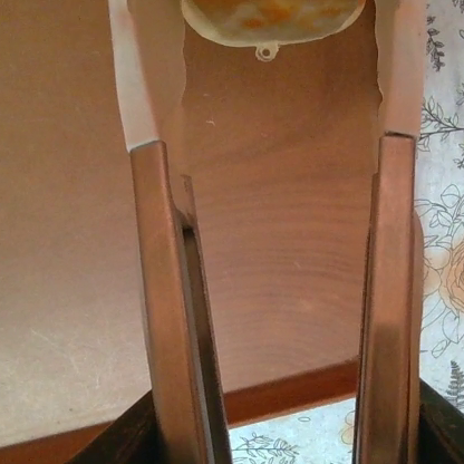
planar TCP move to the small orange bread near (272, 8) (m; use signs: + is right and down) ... -0.004, -0.078
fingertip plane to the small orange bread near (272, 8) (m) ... 0.061
